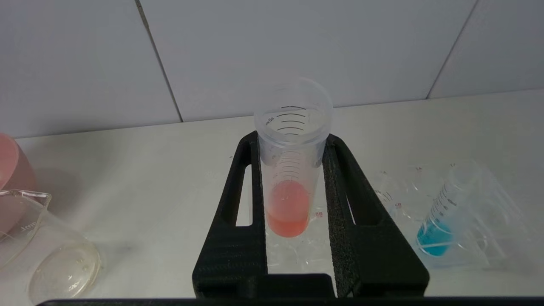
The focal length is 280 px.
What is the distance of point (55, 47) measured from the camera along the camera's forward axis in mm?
322

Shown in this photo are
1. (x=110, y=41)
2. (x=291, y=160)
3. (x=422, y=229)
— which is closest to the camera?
(x=291, y=160)

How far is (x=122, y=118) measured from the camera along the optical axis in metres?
0.42

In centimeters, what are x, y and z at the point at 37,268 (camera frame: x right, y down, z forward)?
(-25.4, 12.8, 29.7)

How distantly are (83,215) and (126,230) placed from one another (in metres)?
0.07

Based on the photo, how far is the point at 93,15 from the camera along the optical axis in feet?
0.99

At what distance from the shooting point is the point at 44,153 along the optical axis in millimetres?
403

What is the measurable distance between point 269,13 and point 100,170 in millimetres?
308

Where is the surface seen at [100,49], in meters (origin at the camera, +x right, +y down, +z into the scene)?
(-0.205, -0.124, 0.330)

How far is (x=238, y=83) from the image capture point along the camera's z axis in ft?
1.29

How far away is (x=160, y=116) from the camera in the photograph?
1.390ft

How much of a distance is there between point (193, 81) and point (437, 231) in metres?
0.34

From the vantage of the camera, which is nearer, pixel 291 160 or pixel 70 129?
pixel 291 160

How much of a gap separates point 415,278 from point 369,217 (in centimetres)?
2.4

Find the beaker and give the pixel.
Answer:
[38,246]

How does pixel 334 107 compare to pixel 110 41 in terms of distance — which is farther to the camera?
pixel 334 107

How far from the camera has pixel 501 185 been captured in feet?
1.14

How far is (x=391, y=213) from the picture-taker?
1.069ft

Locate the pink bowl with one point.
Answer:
(10, 178)
